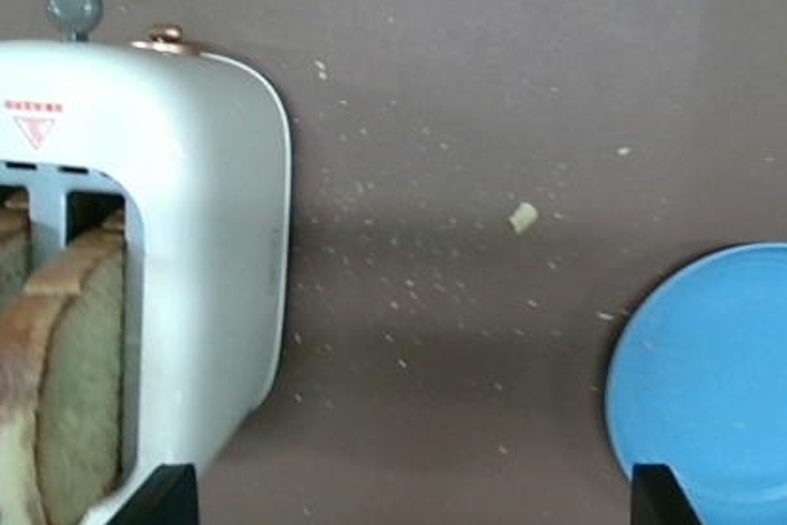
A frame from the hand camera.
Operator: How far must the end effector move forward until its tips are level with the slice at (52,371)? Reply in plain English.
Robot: Only counting the approach direction, the slice at (52,371) is forward of the fingertip plane by 3.5 inches.
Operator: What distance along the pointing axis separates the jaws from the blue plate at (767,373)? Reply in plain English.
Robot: The approach-axis offset between the TCP and the blue plate is 12.0 inches.
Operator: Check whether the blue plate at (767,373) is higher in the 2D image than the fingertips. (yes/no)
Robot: Yes.
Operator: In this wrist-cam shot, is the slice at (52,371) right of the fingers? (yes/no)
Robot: No.
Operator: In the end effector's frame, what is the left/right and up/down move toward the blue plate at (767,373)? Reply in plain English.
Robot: Aligning the claw with the blue plate at (767,373) in the gripper frame takes 8.1 inches right and 3.0 inches down.
